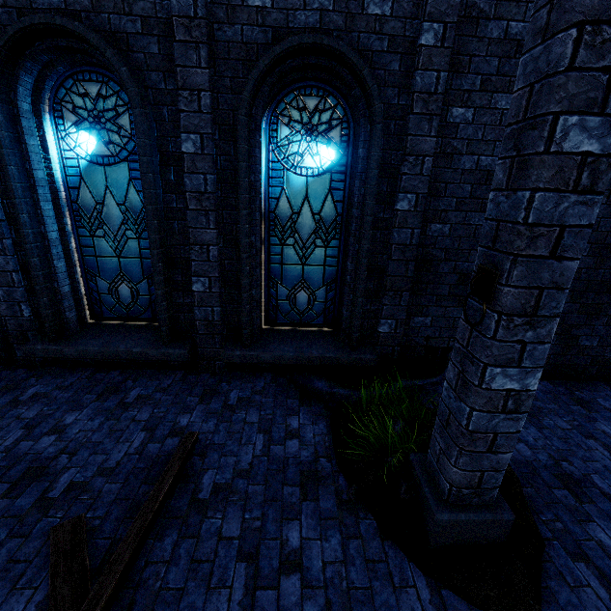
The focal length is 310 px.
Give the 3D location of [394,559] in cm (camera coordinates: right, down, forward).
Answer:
(78, 224, 273)

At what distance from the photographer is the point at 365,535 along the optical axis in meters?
2.91

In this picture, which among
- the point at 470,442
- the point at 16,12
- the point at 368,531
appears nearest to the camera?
the point at 470,442

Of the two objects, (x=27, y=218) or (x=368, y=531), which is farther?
(x=27, y=218)

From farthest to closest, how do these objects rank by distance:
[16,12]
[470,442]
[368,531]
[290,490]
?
[16,12]
[290,490]
[368,531]
[470,442]

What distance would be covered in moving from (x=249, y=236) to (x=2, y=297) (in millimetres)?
3962

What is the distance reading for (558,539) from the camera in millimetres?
2969

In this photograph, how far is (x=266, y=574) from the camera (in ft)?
8.43

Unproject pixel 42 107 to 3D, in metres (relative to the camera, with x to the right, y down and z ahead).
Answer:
(-3.60, -2.71, 4.22)

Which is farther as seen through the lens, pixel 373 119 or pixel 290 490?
pixel 373 119

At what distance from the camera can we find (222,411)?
4.41 metres

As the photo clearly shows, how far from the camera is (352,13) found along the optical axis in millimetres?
3725

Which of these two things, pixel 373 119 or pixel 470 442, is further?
pixel 373 119

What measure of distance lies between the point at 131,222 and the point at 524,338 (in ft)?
17.3

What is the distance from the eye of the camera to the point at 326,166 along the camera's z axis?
183 inches

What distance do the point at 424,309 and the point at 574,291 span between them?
2470mm

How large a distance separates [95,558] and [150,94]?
5.03 m

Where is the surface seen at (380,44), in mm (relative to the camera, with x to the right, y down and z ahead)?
(936, -3243, 3841)

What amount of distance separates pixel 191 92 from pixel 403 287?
13.0 ft

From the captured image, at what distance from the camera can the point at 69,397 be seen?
454 cm

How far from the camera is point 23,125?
3.98m

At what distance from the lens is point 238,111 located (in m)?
3.83

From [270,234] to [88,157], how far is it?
112 inches
